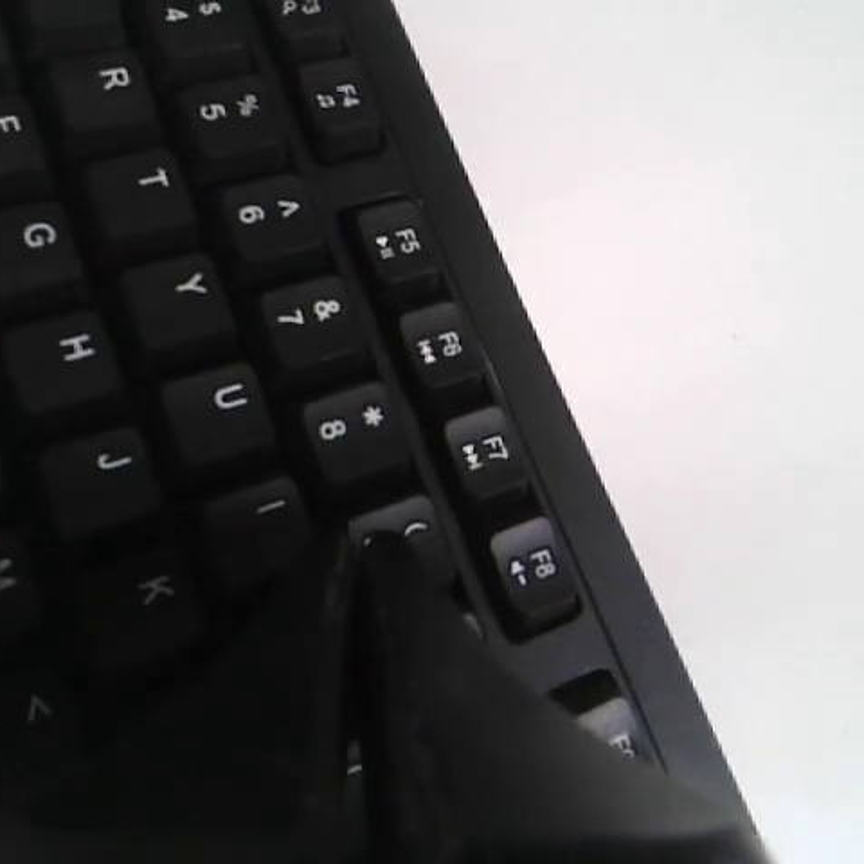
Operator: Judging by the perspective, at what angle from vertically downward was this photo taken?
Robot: 24°
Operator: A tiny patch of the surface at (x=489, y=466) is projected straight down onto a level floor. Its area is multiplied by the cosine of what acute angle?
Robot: 2°
